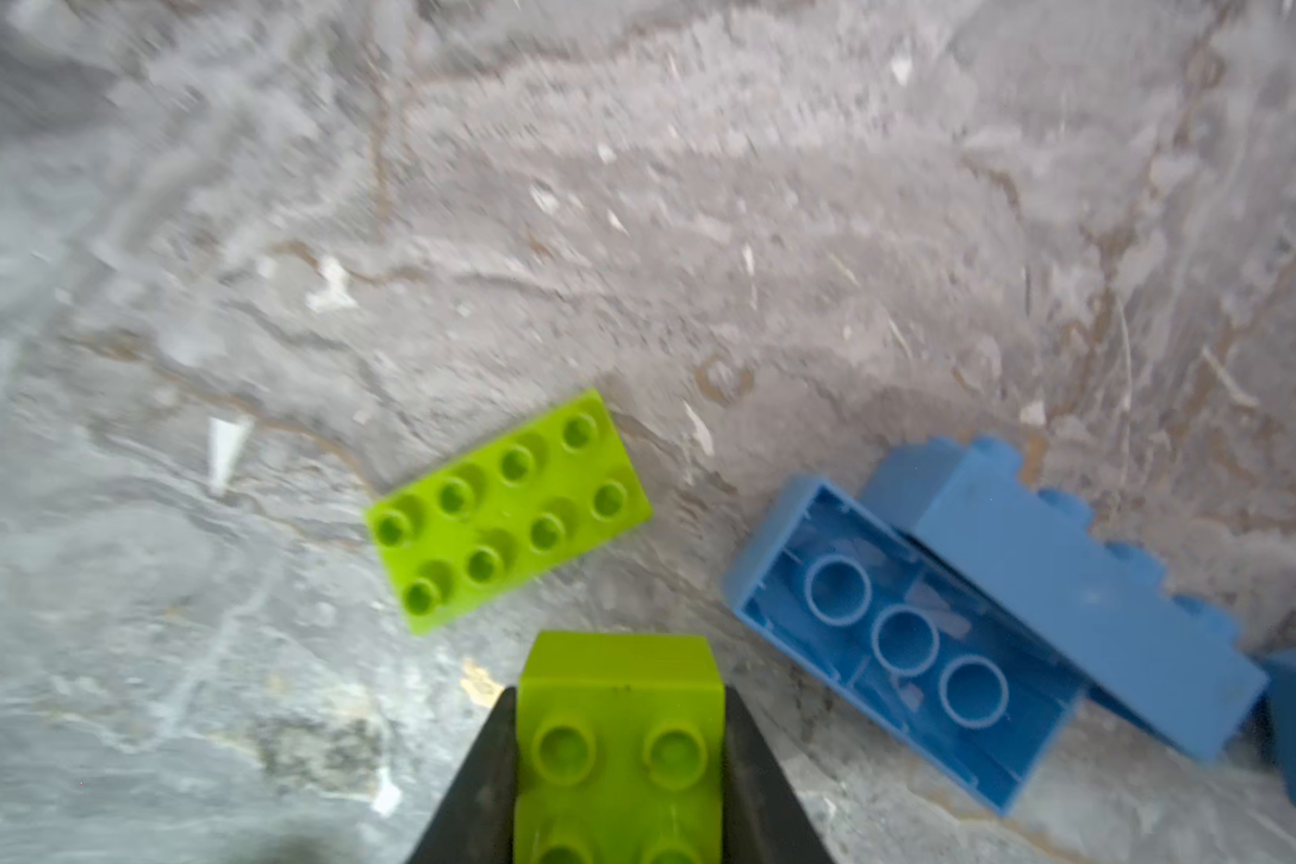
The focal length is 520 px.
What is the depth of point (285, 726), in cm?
13.6
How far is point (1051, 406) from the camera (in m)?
0.13
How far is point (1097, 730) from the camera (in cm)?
12.5
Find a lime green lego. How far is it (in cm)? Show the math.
Pixel: (620, 714)
Endpoints: (519, 762), (720, 766)
Apparent size = √((720 − 519)² + (766 − 762)²) = 201 px
Physical size ≈ 2.9 cm
Depth = focal length × physical size / apparent size = 520 × 2.9 / 201 = 7.5 cm
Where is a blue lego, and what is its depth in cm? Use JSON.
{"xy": [838, 591], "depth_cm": 10.7}
